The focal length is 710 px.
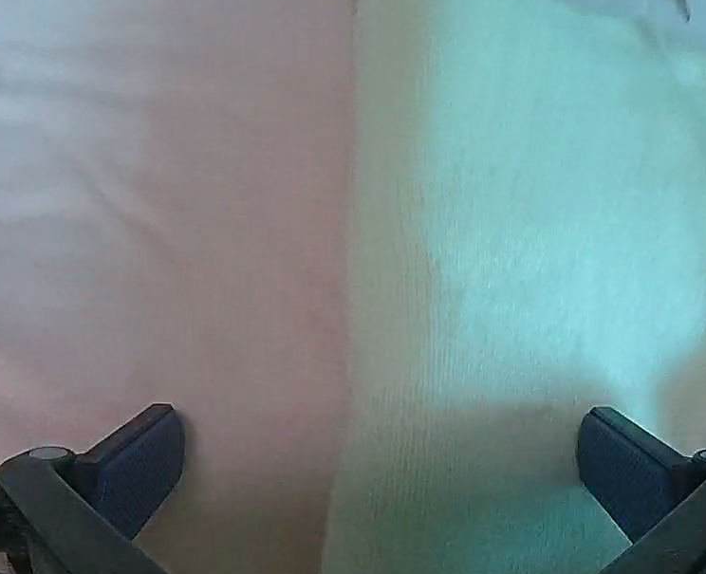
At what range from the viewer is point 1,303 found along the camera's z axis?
0.154 m

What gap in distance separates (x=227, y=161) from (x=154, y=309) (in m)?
0.055

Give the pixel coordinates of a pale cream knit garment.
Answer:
[527, 179]

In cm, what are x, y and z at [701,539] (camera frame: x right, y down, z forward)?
(4.1, 3.1, 7.4)

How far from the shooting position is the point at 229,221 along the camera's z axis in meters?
0.189

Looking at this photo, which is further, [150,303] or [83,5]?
[83,5]

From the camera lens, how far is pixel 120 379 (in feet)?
0.507

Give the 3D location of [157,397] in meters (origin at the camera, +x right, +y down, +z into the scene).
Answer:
(-0.044, 0.025, 0.155)

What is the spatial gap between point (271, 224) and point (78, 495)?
116 mm

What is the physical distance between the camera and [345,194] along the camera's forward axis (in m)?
0.205

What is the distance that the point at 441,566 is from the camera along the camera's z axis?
13.8 centimetres

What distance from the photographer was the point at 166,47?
0.220 metres

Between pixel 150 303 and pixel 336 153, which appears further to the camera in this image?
pixel 336 153

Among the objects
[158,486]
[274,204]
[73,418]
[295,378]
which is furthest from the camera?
[274,204]

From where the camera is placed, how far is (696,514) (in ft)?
0.259

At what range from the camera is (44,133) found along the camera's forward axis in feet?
0.602

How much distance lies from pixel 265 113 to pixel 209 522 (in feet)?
0.419

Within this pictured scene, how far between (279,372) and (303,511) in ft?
0.112
